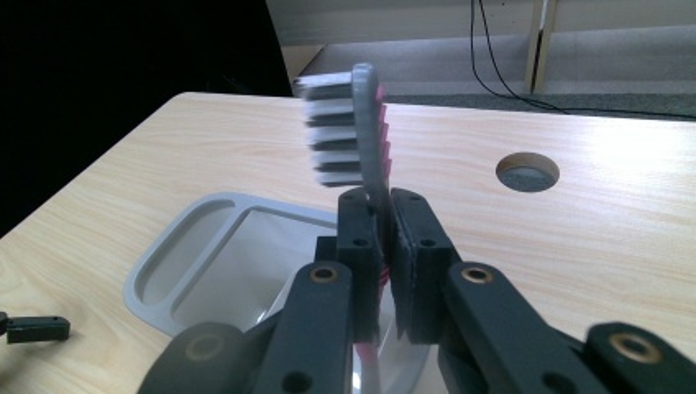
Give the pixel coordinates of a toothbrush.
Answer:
[353, 132]

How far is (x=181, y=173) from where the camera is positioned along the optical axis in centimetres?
43.5

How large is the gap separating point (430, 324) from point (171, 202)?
1.263ft

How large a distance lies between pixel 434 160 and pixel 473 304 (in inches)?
11.55

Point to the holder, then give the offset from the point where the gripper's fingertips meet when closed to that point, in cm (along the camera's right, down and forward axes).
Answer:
[176,255], offset (-10.3, 2.6, 8.4)

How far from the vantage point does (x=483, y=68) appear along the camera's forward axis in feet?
4.624

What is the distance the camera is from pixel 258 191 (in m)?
0.376

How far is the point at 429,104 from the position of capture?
4.749 ft

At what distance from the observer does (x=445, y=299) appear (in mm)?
72

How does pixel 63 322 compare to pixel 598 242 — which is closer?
pixel 598 242

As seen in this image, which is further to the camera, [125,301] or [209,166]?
[209,166]

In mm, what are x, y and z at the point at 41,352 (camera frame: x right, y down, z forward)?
(-262, 134, 304)

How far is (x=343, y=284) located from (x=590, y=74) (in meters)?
1.624

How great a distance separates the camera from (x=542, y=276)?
24.2 centimetres

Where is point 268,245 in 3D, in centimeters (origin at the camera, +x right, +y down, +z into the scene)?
(-5.0, 3.1, 22.6)

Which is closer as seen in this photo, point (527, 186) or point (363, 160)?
point (363, 160)

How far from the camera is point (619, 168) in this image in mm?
284

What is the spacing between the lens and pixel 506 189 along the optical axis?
0.977ft

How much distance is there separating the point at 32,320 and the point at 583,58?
1750mm
